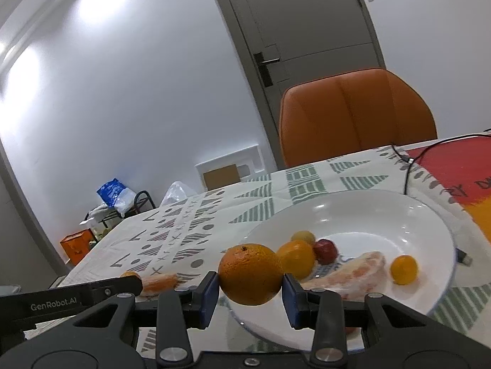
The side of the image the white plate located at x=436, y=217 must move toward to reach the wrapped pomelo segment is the left.
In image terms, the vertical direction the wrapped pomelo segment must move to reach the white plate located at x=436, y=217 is up.
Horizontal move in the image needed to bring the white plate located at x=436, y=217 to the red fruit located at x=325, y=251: left.
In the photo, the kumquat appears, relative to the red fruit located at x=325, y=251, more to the right.
